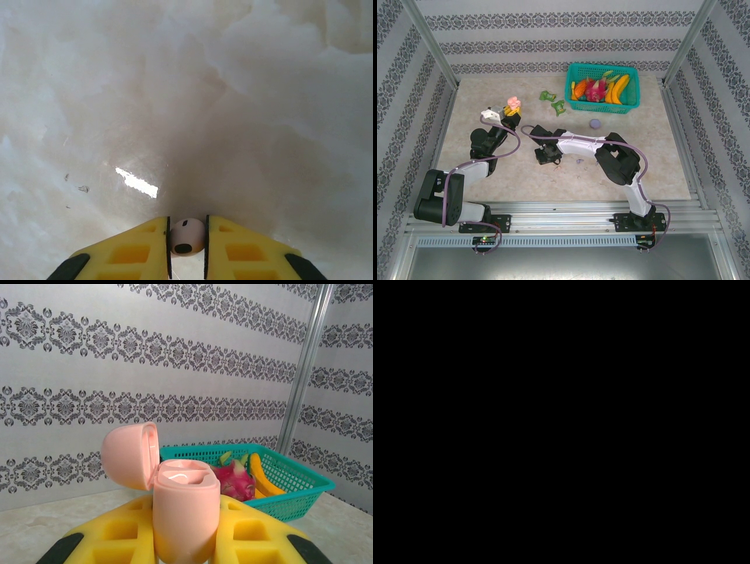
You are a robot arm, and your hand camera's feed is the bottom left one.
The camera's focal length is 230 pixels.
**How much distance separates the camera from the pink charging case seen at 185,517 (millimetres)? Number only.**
62

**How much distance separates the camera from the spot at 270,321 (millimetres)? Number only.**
680

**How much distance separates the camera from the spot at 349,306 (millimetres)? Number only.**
703

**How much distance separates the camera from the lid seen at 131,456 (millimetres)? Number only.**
70

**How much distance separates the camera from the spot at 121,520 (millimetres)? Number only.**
71

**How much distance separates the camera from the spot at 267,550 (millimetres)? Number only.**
60

